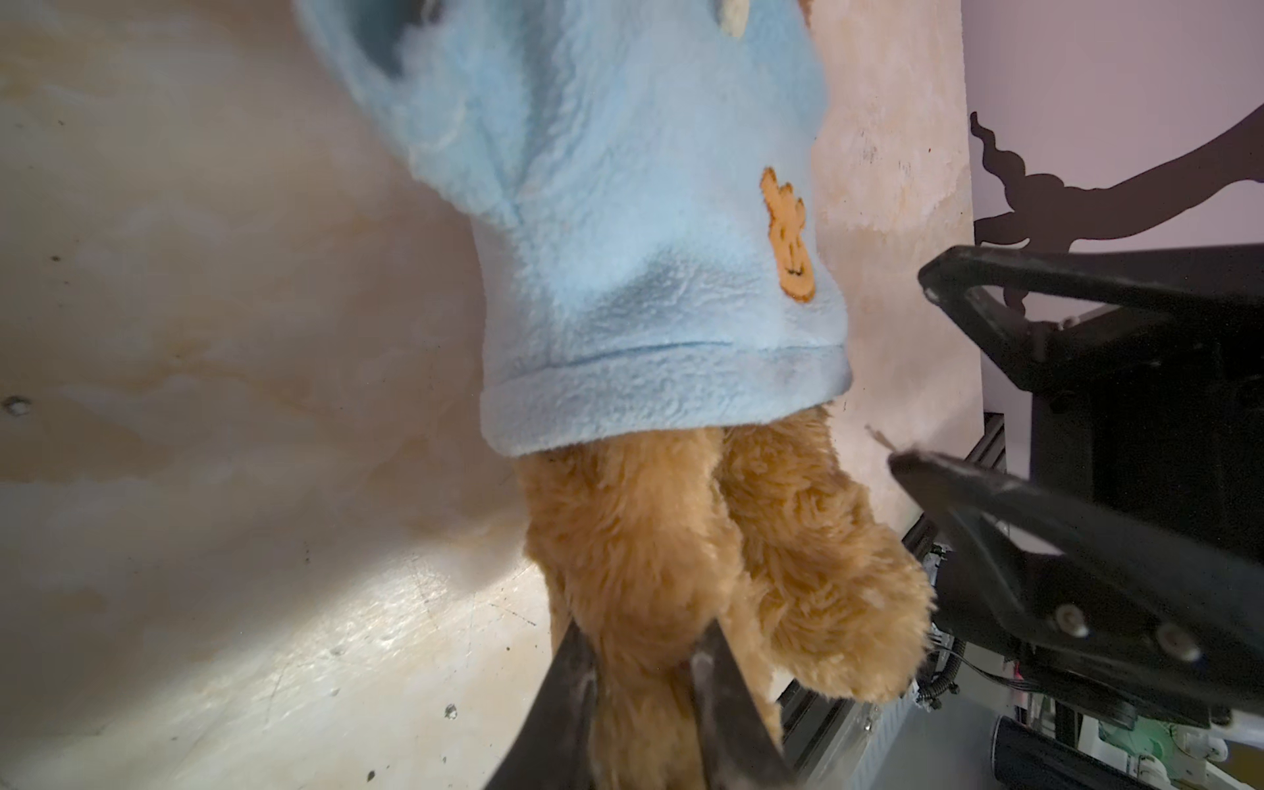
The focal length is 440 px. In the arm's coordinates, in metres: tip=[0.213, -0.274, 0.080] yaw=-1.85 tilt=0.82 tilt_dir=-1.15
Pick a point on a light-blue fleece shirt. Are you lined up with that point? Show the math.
Light-blue fleece shirt: pixel (599, 124)
Where the gripper would land if lowered vertically: (499, 543)
Offset right in the picture ≈ -0.021 m, ignoring height (the point only appears right of the landing spot because of the viewpoint)
Offset up in the picture ≈ 0.088 m
Picture right, in the arm's axes = (cos(yaw), sin(yaw)) = (cos(-1.85), sin(-1.85)) = (-0.276, -0.961)
Picture up, in the arm's axes = (-sin(yaw), cos(yaw)) = (0.961, -0.276)
Move = offset right * picture right + offset up * picture up = -0.021 * (-0.276, -0.961) + 0.088 * (0.961, -0.276) = (0.090, -0.004) m
New position = tip + move = (0.213, -0.274) + (0.090, -0.004) = (0.303, -0.278) m
Length of the move = sqrt(0.090^2 + (-0.004)^2) = 0.090 m
Lined up (within 0.02 m)? 0.090 >= 0.02, so no
